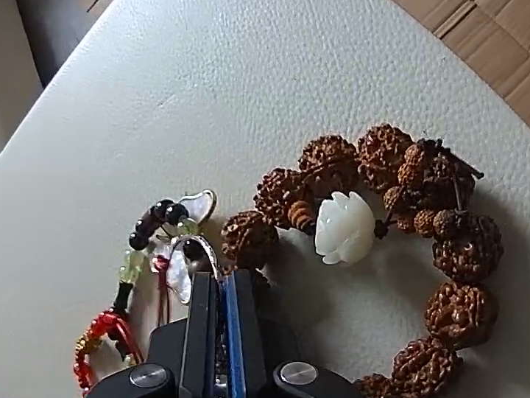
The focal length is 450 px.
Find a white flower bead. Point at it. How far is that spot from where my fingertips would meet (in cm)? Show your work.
Where the fingertips would meet: pixel (218, 296), depth ≈ 12.9 cm
White flower bead: pixel (345, 228), depth ≈ 10.9 cm
Ahead = object depth − fingertip depth = 10.9 − 12.9 = -2.0 cm
Right of the fingertips ≈ 3.1 cm
Down from the fingertips ≈ -2.2 cm
Distance = √(ahead² + right² + down²) = √((-2.0)² + 3.1² + (-2.2)²) = 4.3 cm
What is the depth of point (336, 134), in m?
0.139
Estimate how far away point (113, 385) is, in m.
0.075
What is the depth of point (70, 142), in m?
0.225
